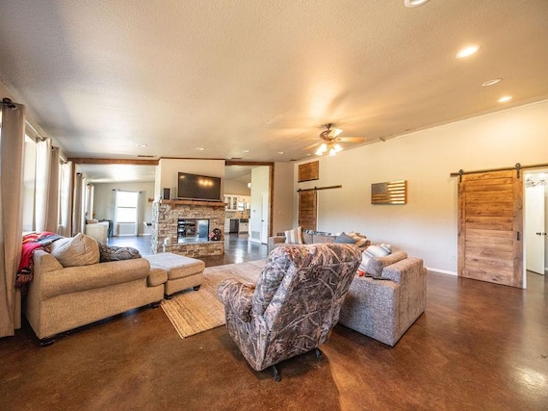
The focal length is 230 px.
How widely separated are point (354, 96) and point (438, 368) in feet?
10.0

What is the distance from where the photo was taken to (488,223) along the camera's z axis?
412cm

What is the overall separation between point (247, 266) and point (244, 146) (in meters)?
2.80

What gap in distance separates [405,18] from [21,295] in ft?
14.3

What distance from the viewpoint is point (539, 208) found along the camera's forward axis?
15.2 ft

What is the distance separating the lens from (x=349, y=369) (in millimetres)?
1773

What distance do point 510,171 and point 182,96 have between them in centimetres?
543

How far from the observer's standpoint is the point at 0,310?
80.2 inches

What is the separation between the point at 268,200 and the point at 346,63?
595 cm

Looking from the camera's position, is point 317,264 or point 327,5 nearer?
point 317,264

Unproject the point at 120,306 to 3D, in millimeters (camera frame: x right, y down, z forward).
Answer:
(-1656, 1092, 2422)

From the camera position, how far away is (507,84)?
289 centimetres

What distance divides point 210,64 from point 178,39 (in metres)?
0.39

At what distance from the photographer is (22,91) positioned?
2.68 meters

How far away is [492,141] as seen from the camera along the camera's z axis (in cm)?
411

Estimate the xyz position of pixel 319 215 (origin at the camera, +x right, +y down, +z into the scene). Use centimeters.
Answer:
(142, 31, 717)

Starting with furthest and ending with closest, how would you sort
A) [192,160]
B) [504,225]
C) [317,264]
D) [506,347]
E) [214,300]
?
[192,160] → [504,225] → [214,300] → [506,347] → [317,264]

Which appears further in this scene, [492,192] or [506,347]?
[492,192]

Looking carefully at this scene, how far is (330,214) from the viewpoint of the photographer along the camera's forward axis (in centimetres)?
684

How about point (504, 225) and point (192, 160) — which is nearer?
point (504, 225)

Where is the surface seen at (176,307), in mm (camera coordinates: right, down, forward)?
(-1206, 1263, 2783)

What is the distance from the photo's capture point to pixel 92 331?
221 cm

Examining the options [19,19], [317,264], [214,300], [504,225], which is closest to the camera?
[317,264]
